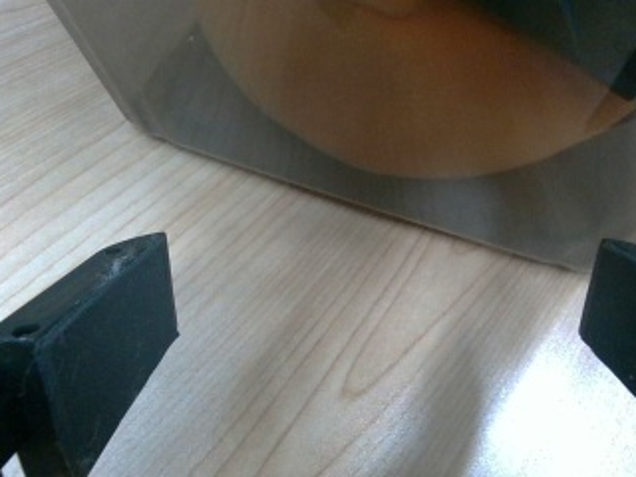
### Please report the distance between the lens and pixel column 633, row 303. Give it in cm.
7.6 cm.

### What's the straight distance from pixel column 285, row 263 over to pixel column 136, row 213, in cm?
5.4 cm.

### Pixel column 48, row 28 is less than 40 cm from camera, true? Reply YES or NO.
YES.

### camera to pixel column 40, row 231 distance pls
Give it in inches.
5.7 in.

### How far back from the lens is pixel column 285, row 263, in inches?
5.5 in.

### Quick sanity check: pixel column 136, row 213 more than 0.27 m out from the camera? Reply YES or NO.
NO.

